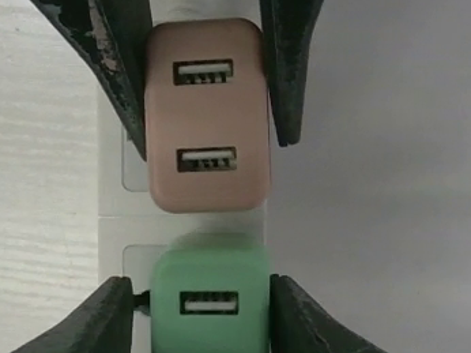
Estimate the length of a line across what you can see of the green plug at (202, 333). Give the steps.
Physical size: about 2.5 cm
Endpoints: (151, 333), (268, 333)
Apparent size = 268 - 151 = 117 px
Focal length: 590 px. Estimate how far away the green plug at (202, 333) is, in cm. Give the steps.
Distance from the camera = focal length * physical size / apparent size = 590 * 2.5 / 117 = 12.6 cm
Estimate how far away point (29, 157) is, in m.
0.198
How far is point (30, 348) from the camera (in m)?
0.097
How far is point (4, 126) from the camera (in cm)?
19.7
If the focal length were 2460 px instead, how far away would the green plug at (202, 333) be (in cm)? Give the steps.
Distance from the camera = focal length * physical size / apparent size = 2460 * 2.5 / 117 = 52.6 cm
